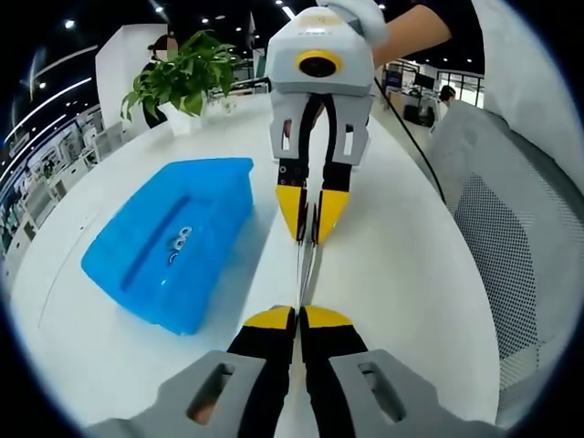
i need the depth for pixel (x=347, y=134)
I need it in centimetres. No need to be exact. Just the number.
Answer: 14
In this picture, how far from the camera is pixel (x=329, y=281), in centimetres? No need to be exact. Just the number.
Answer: 14
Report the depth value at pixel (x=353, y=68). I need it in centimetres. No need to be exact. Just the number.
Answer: 9
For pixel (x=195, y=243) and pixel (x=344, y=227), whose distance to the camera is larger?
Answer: pixel (x=344, y=227)
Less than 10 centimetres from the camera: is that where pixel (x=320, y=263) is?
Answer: no
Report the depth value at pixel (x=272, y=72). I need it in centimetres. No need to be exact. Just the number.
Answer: 10
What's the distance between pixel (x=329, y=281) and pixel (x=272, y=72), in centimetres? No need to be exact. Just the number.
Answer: 16
